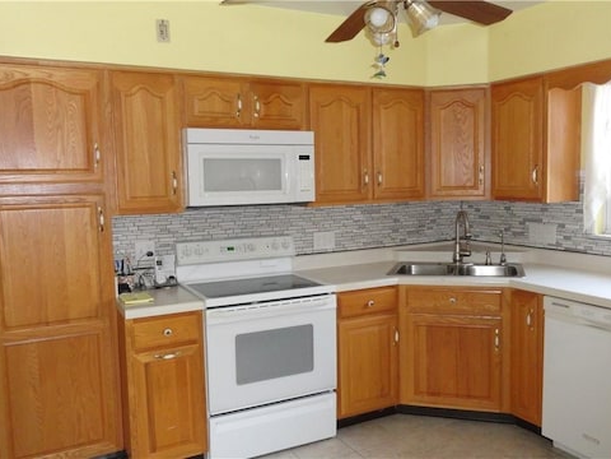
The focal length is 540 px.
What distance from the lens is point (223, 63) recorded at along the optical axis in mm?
2953

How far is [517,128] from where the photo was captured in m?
3.31

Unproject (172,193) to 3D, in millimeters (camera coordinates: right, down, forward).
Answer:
(-703, -192, 2904)

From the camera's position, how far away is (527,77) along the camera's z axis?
3206 millimetres

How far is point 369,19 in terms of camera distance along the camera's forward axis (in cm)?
193

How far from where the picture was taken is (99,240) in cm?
277

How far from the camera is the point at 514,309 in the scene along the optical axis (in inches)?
119

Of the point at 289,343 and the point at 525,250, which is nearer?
the point at 289,343

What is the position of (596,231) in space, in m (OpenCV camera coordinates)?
(1.75, 0.01, 3.22)

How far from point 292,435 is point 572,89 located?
248cm

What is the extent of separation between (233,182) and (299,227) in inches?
28.4

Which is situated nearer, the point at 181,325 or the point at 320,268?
the point at 181,325

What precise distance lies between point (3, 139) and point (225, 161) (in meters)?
1.05

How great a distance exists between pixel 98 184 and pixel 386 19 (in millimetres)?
1645

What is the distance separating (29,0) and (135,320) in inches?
61.2

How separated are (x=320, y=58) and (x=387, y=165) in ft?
2.61

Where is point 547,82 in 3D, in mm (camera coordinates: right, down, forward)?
(1397, -846, 3096)

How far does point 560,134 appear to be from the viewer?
3189 millimetres

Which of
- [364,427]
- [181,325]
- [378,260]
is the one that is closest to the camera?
[181,325]

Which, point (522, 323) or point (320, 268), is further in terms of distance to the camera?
point (320, 268)

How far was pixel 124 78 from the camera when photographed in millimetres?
2775

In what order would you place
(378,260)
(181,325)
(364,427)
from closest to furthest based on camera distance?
(181,325) → (364,427) → (378,260)

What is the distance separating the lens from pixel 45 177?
8.65 feet
